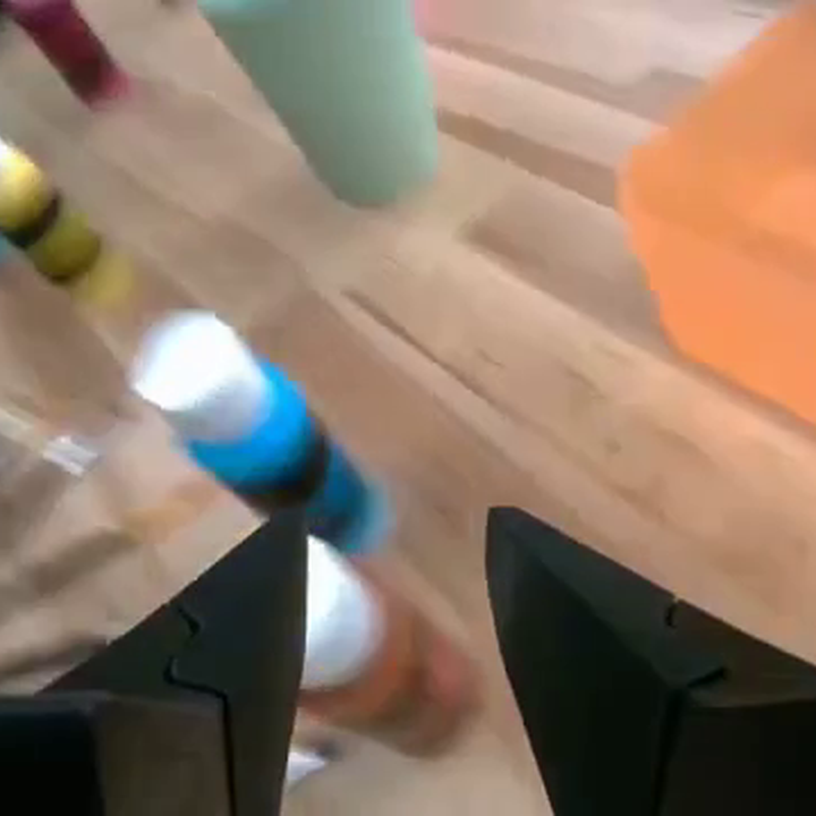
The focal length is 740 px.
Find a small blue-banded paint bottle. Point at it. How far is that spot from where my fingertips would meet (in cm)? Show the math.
Where the fingertips would meet: pixel (410, 532), depth ≈ 10.9 cm
Small blue-banded paint bottle: pixel (230, 404), depth ≈ 17.9 cm
Forward = object depth − fingertip depth = 17.9 − 10.9 = 7.0 cm
Right of the fingertips ≈ -3.7 cm
Down from the fingertips ≈ -1.9 cm
Total distance = √(forward² + right² + down²) = √(7.0² + (-3.7)² + (-1.9)²) = 8.1 cm
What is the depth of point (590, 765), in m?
0.073
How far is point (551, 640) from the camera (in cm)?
8.1
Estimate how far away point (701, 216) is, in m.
0.263
